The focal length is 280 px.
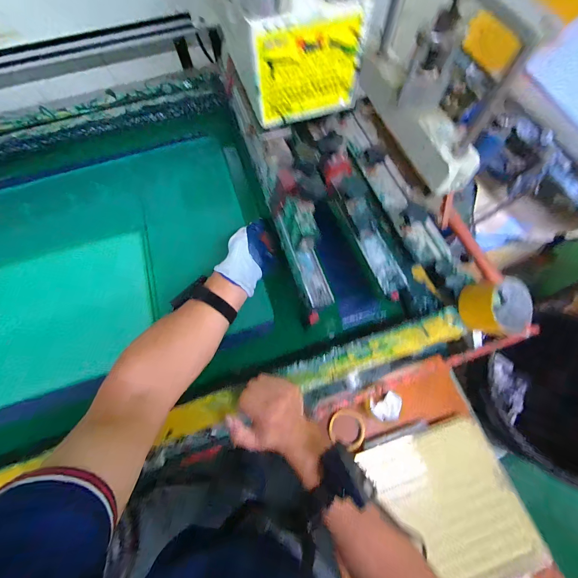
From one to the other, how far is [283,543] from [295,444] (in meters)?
0.354

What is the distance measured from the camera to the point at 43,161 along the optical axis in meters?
0.730

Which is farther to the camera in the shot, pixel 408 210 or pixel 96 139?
pixel 96 139

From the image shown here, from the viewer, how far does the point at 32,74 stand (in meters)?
0.698

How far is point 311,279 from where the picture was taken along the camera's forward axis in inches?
15.75

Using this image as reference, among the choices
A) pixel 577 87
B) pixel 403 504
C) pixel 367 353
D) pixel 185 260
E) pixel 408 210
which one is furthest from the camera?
pixel 577 87

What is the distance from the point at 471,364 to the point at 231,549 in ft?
2.786

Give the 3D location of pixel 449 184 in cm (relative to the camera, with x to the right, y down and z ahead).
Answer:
(30.1, -19.7, 52.3)

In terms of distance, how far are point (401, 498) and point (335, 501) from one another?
467mm

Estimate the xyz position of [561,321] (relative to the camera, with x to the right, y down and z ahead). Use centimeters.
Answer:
(112.9, 13.6, 115.3)

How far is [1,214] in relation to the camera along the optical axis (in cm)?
64.9

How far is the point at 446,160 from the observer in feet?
1.595

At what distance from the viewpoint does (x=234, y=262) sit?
0.441 meters

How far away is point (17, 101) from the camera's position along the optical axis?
2.360 ft

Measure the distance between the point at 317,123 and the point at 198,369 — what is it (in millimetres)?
417

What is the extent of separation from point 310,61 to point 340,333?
0.395 m

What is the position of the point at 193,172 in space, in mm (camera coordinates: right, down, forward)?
(-221, -269, 641)

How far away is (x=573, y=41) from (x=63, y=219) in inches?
58.87

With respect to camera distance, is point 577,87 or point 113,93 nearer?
point 113,93

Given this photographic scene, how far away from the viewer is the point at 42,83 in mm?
719

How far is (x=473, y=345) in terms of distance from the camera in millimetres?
483

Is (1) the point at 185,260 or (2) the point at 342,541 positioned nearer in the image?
(2) the point at 342,541

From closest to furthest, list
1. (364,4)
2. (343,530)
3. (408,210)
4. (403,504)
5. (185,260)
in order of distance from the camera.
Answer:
(364,4), (343,530), (408,210), (185,260), (403,504)
